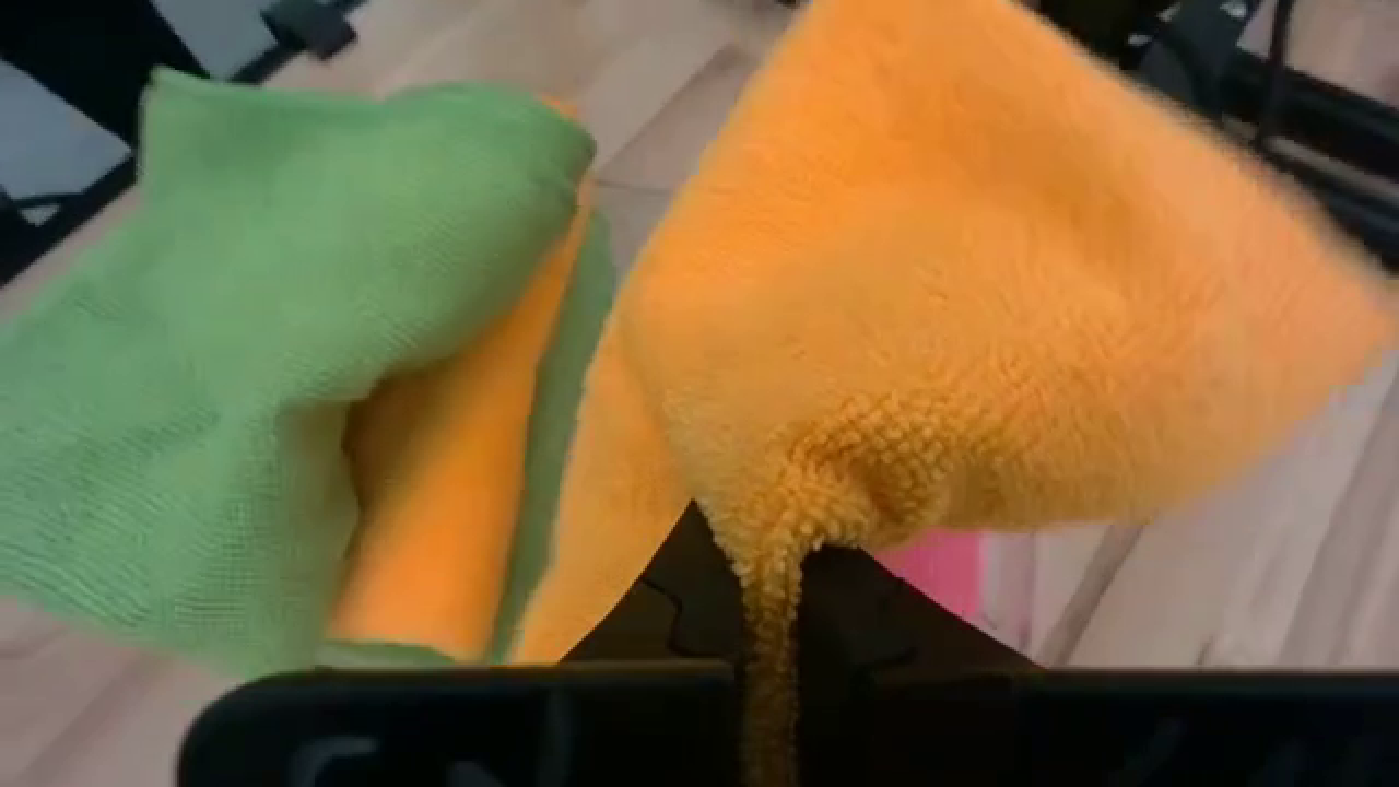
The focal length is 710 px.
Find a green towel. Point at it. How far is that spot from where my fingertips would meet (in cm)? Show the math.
Where the fingertips would meet: pixel (762, 519), depth: about 10.9 cm
Green towel: pixel (342, 230), depth: about 16.0 cm
Ahead = object depth - fingertip depth = 16.0 - 10.9 = 5.1 cm
Right of the fingertips: about -9.0 cm
Down from the fingertips: about -5.7 cm
Distance = sqrt(ahead^2 + right^2 + down^2) = sqrt(5.1^2 + (-9.0)^2 + (-5.7)^2) = 11.8 cm
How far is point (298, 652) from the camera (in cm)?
16.8
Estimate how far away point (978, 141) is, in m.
0.097
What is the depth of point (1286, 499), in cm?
28.0
